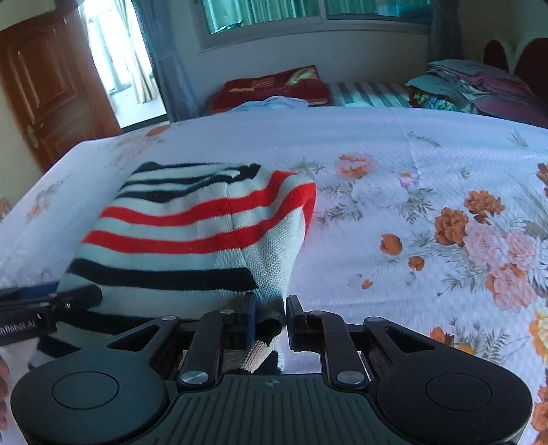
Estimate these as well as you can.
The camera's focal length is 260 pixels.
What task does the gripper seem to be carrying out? It seems to be handling or folding a piece of striped fabric on a bed.
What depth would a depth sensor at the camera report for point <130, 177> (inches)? Maybe 11.7 inches.
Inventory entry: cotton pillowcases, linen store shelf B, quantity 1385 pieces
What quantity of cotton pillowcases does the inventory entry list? 1385 pieces
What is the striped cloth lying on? The striped cloth is lying on a bed covered with a floral sheet.
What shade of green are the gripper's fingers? They aren't green; they are black.
